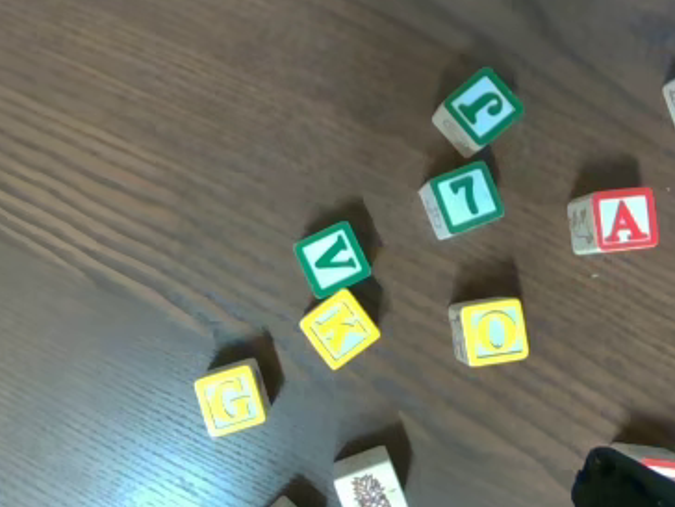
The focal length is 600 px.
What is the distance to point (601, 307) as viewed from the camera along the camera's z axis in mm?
336

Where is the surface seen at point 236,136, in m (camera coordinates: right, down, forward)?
(-0.057, -0.065, 0.334)

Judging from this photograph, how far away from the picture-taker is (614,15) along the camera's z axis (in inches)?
13.56

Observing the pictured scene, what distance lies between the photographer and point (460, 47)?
0.341m

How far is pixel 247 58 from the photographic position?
13.26 inches

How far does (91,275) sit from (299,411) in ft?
0.454

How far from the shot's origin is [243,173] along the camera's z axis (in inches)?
13.12

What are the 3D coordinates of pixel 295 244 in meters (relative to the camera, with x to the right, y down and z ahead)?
(-0.024, -0.005, 0.332)

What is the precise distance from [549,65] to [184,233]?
0.721 feet

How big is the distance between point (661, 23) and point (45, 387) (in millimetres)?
393

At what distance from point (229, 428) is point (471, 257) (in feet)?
0.516

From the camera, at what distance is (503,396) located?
0.332 m

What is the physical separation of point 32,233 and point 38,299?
3.8cm

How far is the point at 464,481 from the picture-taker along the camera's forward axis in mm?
328

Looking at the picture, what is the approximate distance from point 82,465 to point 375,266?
19.7 centimetres

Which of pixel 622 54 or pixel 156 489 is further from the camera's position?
pixel 622 54

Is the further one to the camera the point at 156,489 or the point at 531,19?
the point at 531,19

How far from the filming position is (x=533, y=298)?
0.335 meters

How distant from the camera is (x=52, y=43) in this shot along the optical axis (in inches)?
13.13

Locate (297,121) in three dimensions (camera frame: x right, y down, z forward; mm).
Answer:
(-23, -73, 336)
